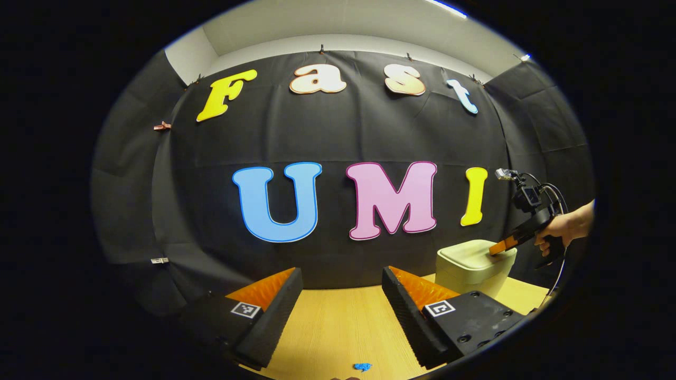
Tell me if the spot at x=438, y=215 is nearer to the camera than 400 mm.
Nope
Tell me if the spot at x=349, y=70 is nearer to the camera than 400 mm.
Nope
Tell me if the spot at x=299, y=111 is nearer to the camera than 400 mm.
Nope
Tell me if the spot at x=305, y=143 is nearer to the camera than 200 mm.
Nope
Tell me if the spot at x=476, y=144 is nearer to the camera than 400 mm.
Nope
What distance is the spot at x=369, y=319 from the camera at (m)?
About 0.432 m.
